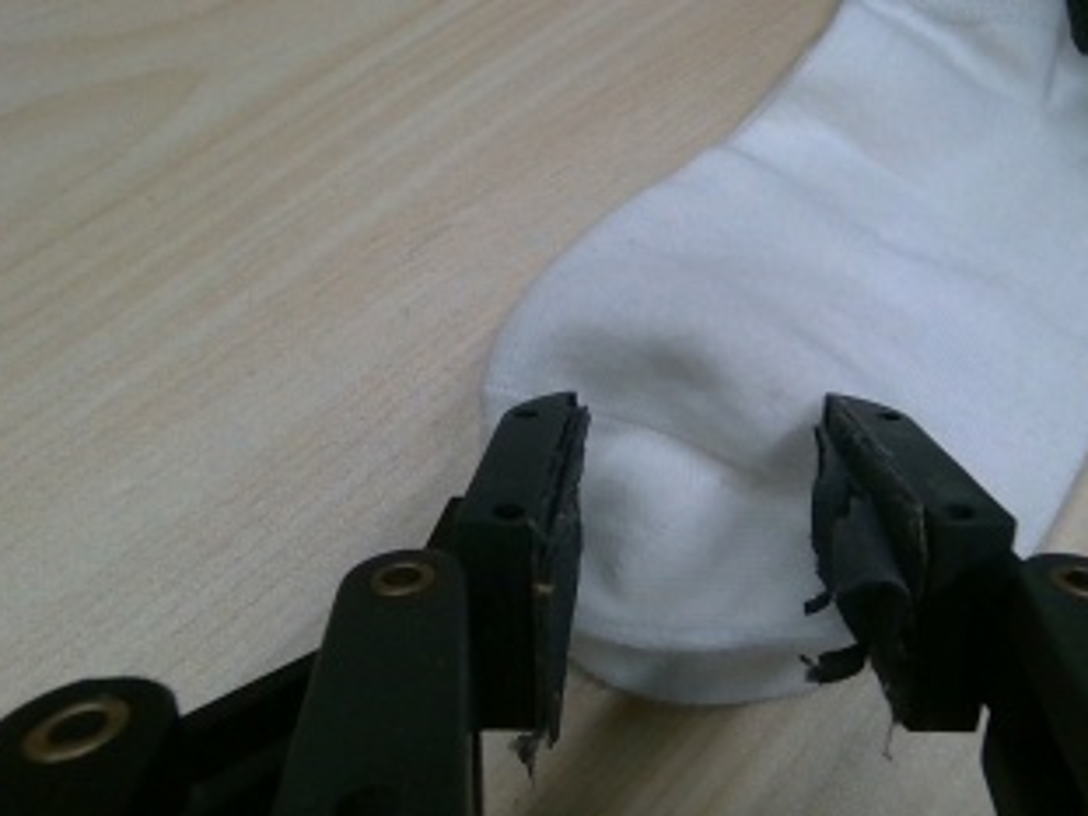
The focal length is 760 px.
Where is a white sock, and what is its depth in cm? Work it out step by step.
Position in the image: (872, 299)
Endpoints: (717, 149), (1051, 518)
Apparent size = sqrt((1051 - 717)^2 + (518 - 149)^2) = 498 px
True size ≈ 8.2 cm
Distance = focal length * true size / apparent size = 760 * 8.2 / 498 = 12.5 cm
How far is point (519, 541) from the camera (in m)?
0.069
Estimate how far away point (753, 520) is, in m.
0.098
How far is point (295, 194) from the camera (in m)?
0.134
